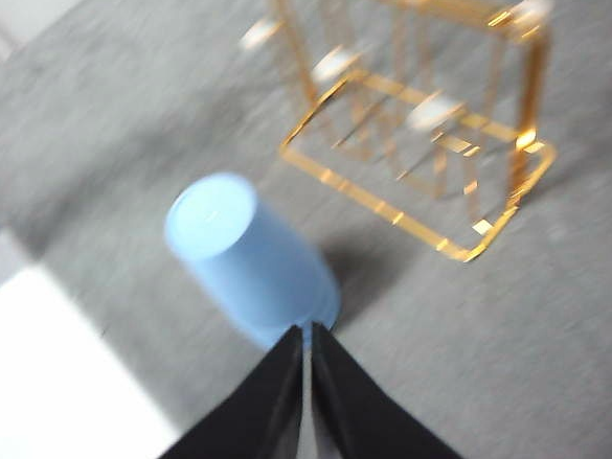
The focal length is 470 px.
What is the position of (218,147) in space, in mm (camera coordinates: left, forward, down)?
(97, 521, -90)

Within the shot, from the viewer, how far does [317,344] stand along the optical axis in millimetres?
107

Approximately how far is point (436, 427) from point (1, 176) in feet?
1.933

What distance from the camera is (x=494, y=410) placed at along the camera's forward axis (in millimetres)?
317

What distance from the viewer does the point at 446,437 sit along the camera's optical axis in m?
0.317

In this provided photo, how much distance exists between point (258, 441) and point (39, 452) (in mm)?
413

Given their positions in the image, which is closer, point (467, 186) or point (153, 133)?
point (467, 186)

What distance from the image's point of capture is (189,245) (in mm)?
268

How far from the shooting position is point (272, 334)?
13.22 inches

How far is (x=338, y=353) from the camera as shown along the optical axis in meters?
0.103

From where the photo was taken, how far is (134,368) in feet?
1.338

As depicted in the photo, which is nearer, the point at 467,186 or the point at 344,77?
the point at 467,186

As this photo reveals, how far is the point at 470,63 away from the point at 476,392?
32.7 centimetres

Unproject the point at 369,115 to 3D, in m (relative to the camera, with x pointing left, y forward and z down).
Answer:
(-0.066, 0.485, -0.118)

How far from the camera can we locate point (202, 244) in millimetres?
266

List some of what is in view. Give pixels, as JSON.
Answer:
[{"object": "cupholder", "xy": [422, 134]}]

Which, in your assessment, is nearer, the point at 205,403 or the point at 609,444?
the point at 609,444

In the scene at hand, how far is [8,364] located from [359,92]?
439 mm
